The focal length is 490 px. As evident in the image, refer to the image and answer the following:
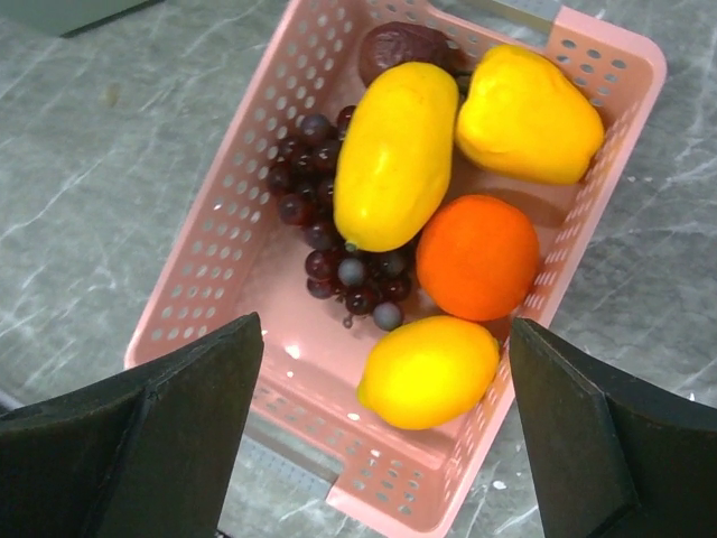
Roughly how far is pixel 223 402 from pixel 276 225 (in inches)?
10.07

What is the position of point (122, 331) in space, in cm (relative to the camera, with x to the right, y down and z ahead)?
(-18.3, 4.9, 39.7)

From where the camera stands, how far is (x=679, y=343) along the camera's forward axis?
0.986 feet

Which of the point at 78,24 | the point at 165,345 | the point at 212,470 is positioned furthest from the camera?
the point at 78,24

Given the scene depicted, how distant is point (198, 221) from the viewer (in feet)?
0.969

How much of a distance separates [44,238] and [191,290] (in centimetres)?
18.1

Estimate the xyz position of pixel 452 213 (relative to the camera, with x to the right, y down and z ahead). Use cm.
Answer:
(5.4, -3.2, 27.7)

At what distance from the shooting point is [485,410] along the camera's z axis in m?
0.272

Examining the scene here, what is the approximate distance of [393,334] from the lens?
0.297 metres

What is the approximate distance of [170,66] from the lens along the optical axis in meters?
0.399

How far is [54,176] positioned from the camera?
1.376ft

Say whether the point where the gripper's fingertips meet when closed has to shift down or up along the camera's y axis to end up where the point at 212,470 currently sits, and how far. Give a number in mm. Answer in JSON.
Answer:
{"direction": "down", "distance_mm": 28}

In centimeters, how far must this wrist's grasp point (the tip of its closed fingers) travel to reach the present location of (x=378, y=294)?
16.9

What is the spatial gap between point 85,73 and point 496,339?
390 mm

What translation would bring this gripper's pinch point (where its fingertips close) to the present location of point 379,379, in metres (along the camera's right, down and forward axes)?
(0.004, 0.047, 0.136)

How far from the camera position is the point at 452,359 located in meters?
0.273

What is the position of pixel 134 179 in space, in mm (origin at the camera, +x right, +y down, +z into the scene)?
(-176, -71, 402)

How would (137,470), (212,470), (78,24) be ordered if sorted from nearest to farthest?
1. (137,470)
2. (212,470)
3. (78,24)

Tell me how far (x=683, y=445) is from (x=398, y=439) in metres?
0.302

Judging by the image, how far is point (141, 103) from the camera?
0.403 m

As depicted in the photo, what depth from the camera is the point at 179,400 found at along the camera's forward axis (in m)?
0.099

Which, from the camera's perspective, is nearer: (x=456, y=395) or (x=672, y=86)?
(x=456, y=395)

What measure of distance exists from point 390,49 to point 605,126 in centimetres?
14.4

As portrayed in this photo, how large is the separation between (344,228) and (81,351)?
0.884 feet

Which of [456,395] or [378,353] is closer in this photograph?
[456,395]

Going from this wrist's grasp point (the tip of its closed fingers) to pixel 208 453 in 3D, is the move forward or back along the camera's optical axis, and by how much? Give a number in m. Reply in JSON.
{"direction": "back", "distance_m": 0.036}

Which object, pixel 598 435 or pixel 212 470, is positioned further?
pixel 212 470
